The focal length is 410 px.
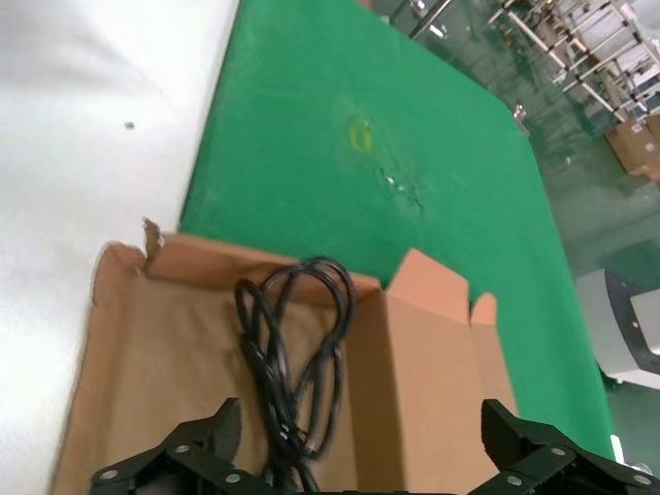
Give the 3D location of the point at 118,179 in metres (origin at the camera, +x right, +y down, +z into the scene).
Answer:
(-0.164, -0.054, 0.308)

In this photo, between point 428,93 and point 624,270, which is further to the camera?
point 624,270

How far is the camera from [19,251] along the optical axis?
25.3 cm

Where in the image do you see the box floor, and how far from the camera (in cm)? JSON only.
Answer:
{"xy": [155, 351], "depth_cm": 26.5}

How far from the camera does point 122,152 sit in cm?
31.9

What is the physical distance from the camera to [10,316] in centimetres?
23.7

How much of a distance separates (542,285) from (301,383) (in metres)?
0.46

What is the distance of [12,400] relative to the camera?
0.726ft

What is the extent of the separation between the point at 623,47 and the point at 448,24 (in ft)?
6.21

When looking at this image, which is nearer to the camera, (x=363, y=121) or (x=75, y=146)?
(x=75, y=146)

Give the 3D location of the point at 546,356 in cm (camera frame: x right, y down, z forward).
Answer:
(28.0, 13.9, 52.5)

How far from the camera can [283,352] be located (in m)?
0.27

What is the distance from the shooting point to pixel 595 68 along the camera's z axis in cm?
396.6

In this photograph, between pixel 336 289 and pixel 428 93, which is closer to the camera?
pixel 336 289

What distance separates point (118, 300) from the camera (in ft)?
0.83

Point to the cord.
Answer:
(294, 351)

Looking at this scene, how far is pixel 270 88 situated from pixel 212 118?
9.2 cm

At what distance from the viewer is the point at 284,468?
25.3 cm

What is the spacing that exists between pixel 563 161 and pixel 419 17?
5.492 feet
